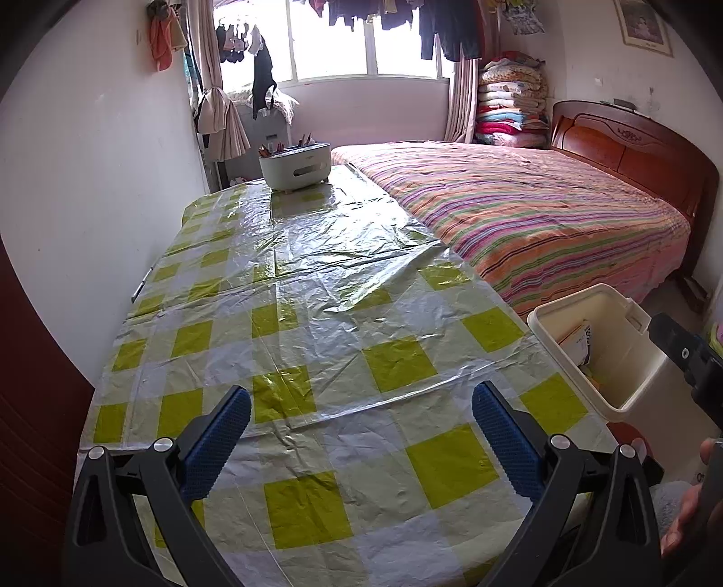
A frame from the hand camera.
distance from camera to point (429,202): 598 mm
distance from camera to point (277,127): 1700 mm
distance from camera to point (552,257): 430 mm
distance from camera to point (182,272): 436 mm
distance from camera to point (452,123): 2368 mm
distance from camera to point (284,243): 476 mm
